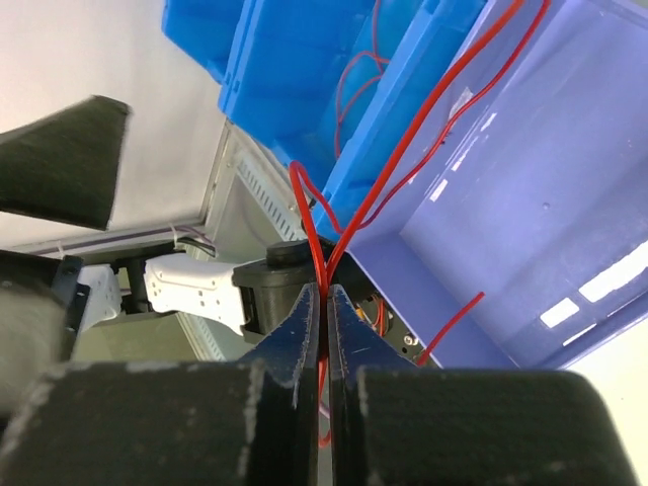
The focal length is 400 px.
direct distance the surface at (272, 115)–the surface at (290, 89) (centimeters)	3.0
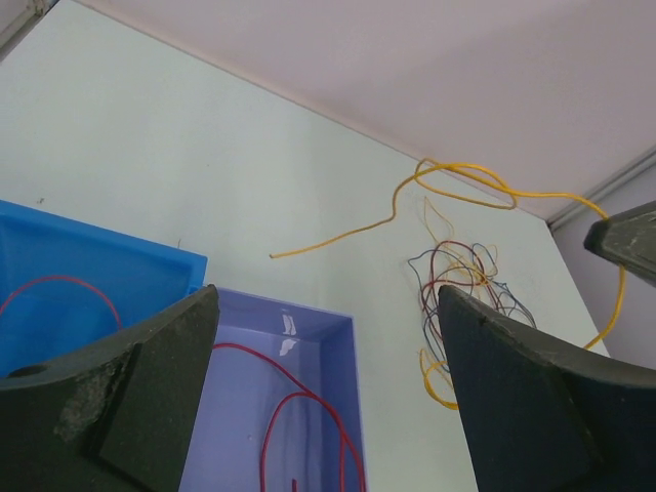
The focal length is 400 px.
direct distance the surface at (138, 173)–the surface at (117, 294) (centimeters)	18.9
